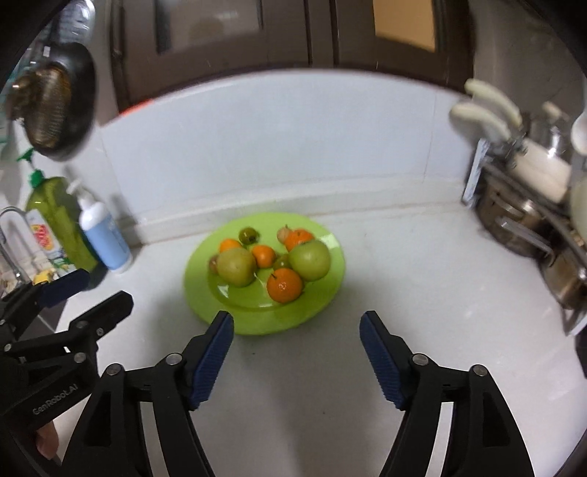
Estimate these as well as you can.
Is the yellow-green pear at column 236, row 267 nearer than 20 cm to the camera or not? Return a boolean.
False
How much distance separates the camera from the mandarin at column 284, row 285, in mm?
About 247 mm
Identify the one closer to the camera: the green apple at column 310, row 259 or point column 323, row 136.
The green apple at column 310, row 259
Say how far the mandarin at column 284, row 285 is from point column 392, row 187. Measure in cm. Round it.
About 28 cm
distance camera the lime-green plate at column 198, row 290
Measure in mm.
About 272 mm
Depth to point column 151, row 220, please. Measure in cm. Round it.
About 36 cm
